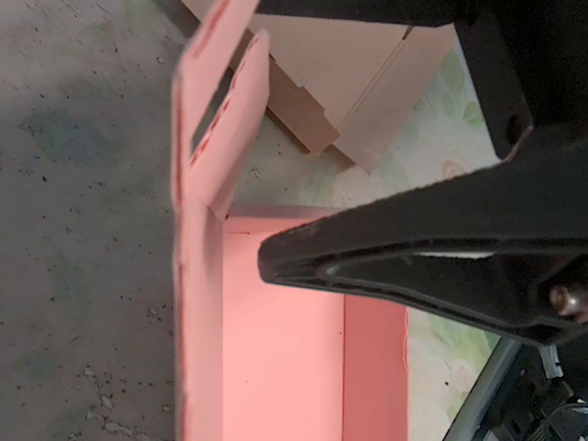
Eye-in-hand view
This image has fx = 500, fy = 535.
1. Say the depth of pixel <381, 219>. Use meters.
about 0.11 m
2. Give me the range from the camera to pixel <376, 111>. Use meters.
about 0.44 m
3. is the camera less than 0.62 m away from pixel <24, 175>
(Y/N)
Y
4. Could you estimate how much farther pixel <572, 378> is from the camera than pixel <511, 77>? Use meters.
about 0.26 m
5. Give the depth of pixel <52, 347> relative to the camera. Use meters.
about 0.22 m
